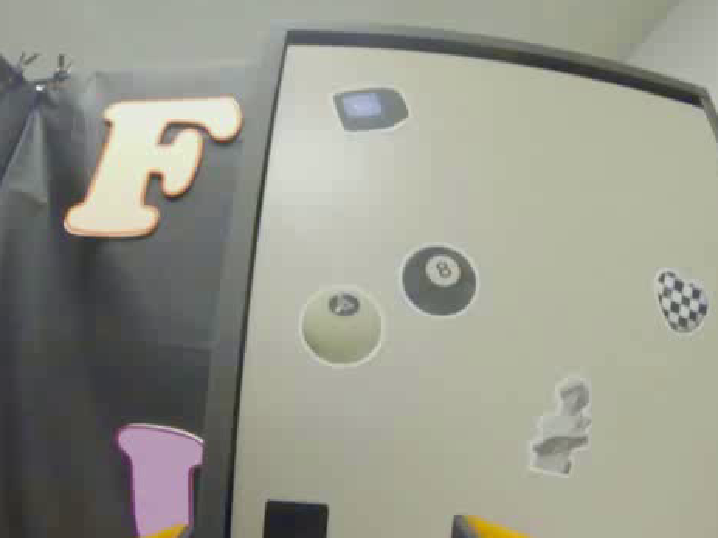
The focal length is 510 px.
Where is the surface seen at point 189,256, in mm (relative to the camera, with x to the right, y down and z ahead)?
(-200, -20, 583)

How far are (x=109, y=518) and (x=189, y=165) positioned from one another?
0.51 m

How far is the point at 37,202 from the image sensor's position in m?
0.59

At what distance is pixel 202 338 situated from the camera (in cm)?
54.8

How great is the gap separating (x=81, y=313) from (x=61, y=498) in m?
0.26

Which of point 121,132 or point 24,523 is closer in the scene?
point 24,523

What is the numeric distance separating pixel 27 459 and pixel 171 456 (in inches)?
7.45

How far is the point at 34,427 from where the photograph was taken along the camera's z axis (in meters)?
0.48

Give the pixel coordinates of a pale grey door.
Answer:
(506, 397)

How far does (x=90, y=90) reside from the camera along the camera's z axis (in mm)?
685

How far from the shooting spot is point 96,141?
25.16 inches

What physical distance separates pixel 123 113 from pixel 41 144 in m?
0.14

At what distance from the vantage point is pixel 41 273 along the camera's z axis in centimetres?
54.9

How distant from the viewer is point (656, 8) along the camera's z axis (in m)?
1.28

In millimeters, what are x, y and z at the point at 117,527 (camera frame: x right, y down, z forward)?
(-276, 333, 460)

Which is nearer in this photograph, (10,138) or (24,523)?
(24,523)

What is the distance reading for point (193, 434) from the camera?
1.665 feet
